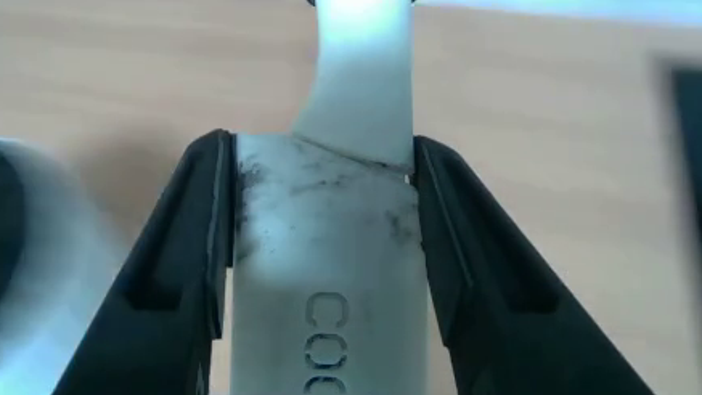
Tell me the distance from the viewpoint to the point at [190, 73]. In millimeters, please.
613 millimeters.
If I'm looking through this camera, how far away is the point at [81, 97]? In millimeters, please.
598 millimeters.
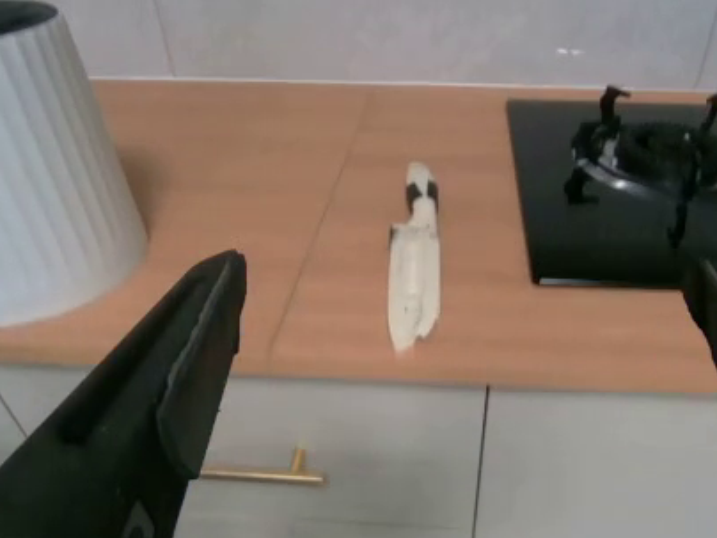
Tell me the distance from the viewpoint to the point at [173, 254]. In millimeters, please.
532 millimeters.
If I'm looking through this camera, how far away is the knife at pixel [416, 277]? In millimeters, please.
461 millimeters.
